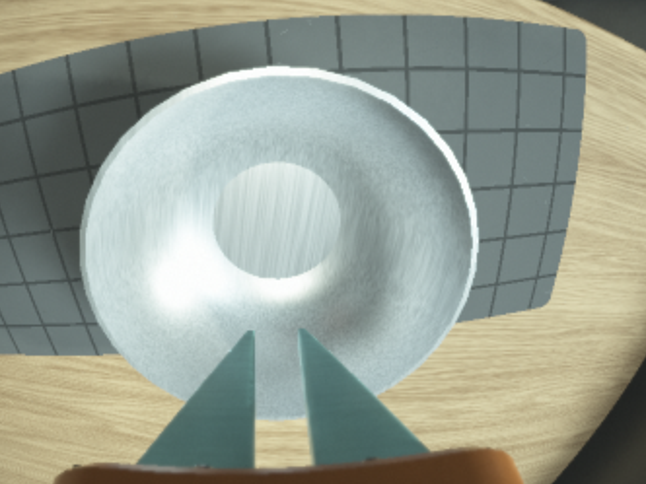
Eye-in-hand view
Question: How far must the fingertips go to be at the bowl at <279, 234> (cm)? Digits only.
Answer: 12.0

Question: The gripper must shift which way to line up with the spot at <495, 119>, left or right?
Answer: right

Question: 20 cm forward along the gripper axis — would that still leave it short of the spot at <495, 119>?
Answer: No

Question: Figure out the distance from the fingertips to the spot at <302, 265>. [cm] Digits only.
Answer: 12.7

